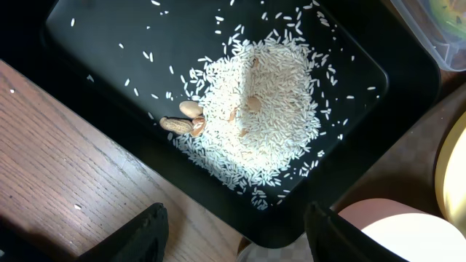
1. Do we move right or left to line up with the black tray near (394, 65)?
From what I can see, right.
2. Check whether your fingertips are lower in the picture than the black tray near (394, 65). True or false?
True.
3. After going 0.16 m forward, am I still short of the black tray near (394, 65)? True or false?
False.
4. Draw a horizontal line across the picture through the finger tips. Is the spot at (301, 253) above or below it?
In the picture, the spot at (301, 253) is below the finger tips.
